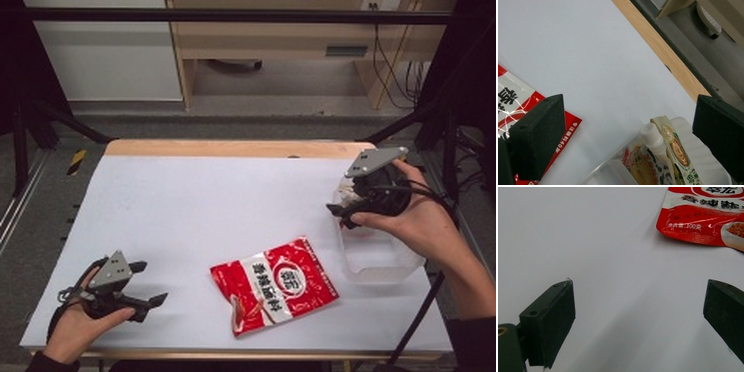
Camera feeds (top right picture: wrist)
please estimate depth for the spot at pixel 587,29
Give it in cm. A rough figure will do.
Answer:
approx. 39 centimetres
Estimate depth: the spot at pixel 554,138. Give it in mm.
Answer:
approx. 80 millimetres
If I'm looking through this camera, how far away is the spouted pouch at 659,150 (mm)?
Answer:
approx. 178 millimetres
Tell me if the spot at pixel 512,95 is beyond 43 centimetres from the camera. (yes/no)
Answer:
no
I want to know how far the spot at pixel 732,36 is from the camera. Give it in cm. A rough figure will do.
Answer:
approx. 120 centimetres
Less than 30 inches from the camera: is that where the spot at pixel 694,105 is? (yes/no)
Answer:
yes
